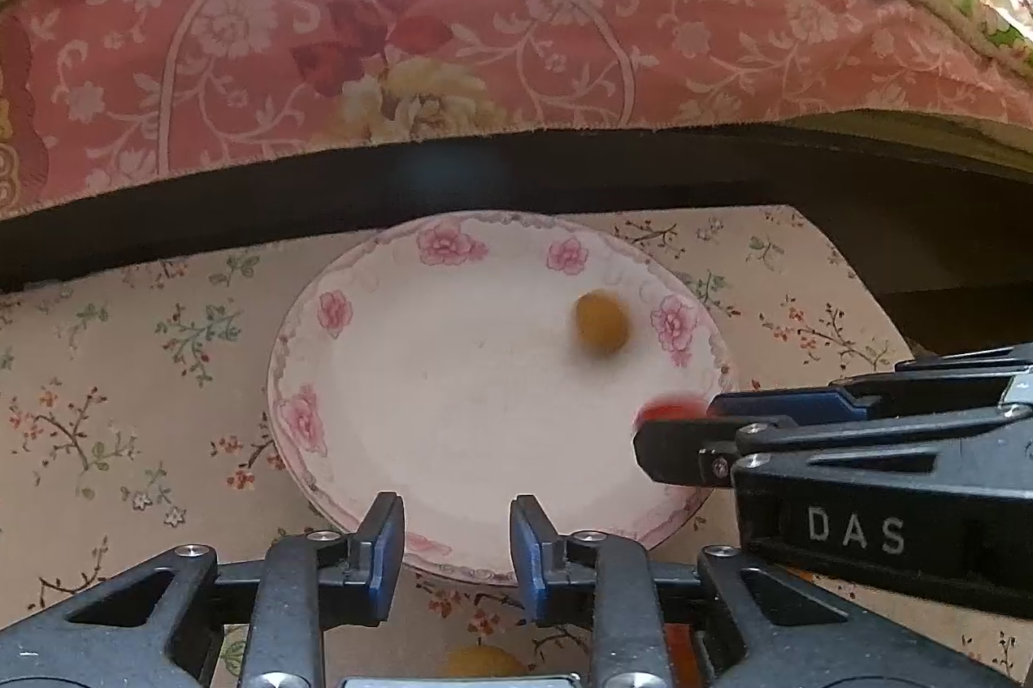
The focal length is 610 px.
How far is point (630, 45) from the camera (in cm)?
28.2
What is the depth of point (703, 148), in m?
0.324
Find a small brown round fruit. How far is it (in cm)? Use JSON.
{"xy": [599, 313], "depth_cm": 25.7}
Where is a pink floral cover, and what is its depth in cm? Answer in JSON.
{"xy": [319, 38], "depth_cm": 25.9}
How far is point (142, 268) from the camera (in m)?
0.304
